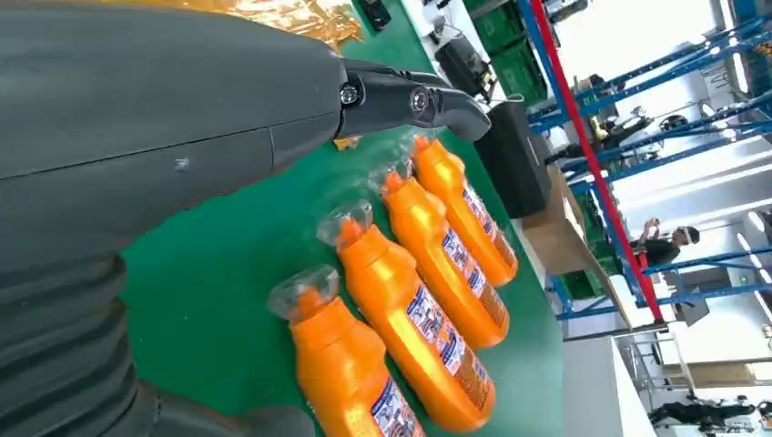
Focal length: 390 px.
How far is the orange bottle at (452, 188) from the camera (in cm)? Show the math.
True span ≈ 26.0 cm
Endpoints: (416, 136), (514, 276)
Apparent span = √((514 − 416)² + (276 − 136)²) = 171 px
Depth = focal length × true span / apparent span = 390 × 26.0 / 171 = 59.3 cm
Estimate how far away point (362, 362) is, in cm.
31.4
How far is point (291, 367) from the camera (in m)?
0.34
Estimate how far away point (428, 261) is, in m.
0.47
